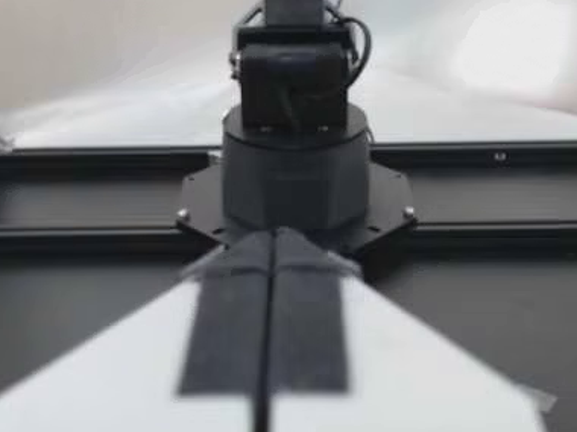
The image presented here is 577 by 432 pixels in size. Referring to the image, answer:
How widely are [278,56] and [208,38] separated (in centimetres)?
37.1

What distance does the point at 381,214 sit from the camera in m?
0.783

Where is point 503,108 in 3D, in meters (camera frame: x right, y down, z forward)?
(0.229, -0.115, 1.044)

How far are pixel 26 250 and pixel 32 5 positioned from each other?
286 mm

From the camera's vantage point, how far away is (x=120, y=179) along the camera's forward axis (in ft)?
3.162

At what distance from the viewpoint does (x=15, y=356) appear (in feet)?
2.230

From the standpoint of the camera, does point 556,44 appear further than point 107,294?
Yes

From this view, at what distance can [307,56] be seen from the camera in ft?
2.141

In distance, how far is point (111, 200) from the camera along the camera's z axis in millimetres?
915

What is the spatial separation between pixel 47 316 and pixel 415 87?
1.678 ft

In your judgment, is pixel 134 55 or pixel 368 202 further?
pixel 134 55

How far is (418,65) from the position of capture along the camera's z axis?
103.8cm

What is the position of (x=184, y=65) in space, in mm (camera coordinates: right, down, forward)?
(-109, -157, 1019)

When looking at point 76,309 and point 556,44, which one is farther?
point 556,44

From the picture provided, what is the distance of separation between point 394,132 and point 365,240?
0.289 m

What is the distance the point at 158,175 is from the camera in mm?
971

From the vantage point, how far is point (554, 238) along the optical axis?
32.19 inches

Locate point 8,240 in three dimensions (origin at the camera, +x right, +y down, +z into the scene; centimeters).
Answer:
(-23.8, 2.1, 81.6)

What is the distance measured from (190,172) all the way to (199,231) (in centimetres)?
22.6

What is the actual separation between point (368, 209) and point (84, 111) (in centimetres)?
38.5

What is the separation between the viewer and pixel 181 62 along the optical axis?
101.8cm
